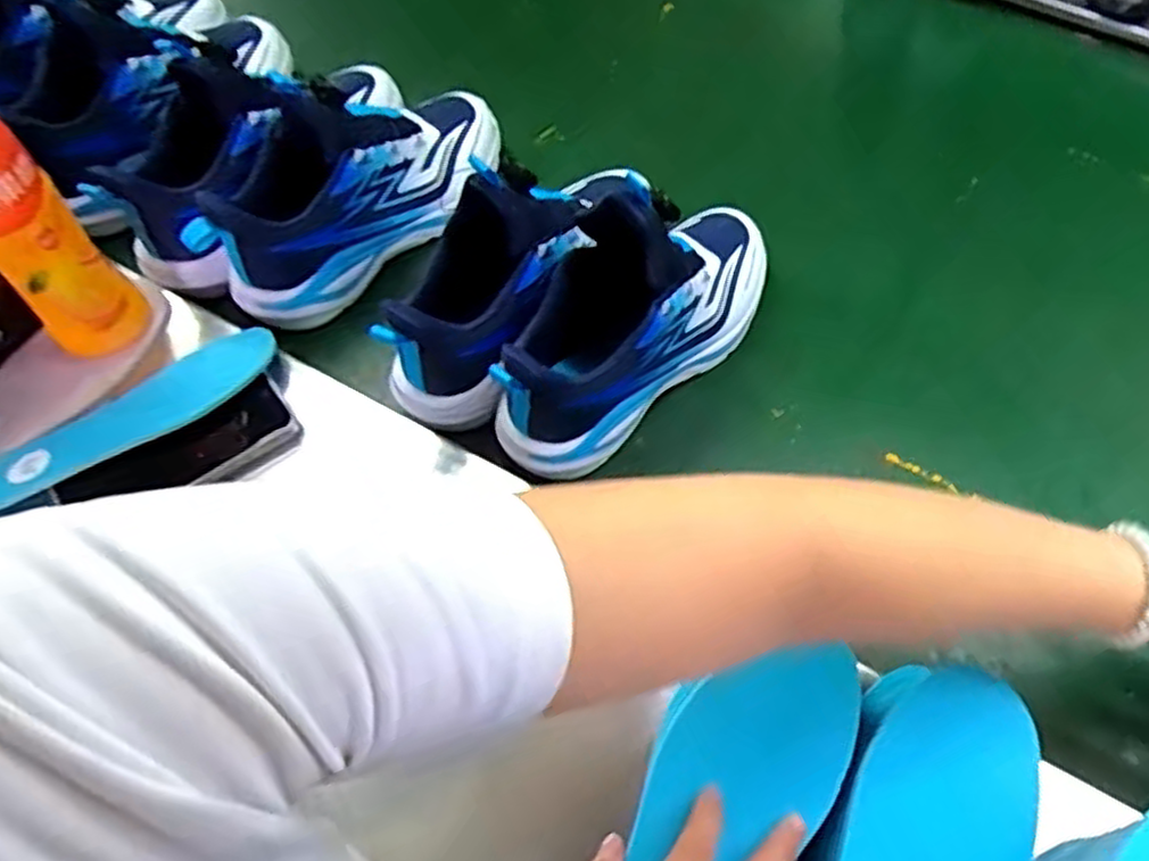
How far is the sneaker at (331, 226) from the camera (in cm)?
65.4
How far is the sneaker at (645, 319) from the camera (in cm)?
56.9
